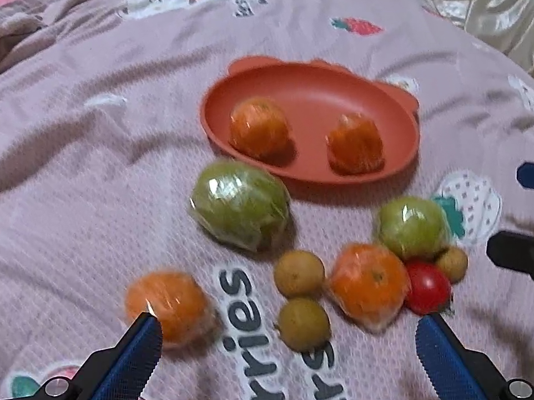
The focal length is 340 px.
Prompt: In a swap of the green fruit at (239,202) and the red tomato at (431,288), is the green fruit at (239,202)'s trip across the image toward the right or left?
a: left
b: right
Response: b: right

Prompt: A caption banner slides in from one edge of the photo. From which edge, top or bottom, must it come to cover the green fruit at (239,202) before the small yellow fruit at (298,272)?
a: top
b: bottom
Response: a: top

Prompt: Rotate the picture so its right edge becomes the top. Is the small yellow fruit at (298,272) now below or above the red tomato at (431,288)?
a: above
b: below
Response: b: below

